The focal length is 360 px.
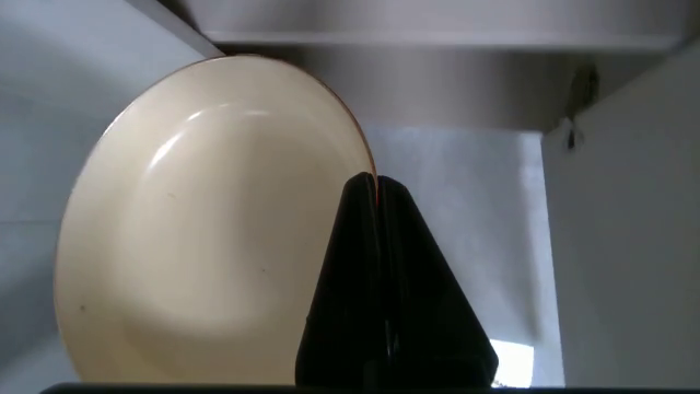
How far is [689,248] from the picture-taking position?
0.875 feet

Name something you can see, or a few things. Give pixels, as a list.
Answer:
- shallower cream plate [208, 219]

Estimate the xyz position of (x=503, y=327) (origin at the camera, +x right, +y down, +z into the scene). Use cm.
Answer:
(28.9, 24.6, 66.3)

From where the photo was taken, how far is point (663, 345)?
30.3 centimetres

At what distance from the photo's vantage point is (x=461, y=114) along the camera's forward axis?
573mm

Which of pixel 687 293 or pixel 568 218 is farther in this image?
pixel 568 218

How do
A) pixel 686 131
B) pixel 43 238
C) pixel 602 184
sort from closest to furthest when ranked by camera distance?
pixel 686 131, pixel 602 184, pixel 43 238

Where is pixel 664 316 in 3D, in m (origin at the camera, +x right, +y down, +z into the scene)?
(0.266, 0.102, 0.299)

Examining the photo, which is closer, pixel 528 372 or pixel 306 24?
pixel 306 24

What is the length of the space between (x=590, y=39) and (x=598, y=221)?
213mm

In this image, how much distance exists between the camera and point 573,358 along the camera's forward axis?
1.603 feet

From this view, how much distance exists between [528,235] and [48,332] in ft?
2.998

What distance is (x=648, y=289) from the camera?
317 mm

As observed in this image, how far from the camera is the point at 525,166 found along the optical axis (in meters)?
0.665

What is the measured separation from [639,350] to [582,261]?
0.126 metres

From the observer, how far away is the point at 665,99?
28.3 cm

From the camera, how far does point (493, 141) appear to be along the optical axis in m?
0.678

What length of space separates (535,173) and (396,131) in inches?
10.64
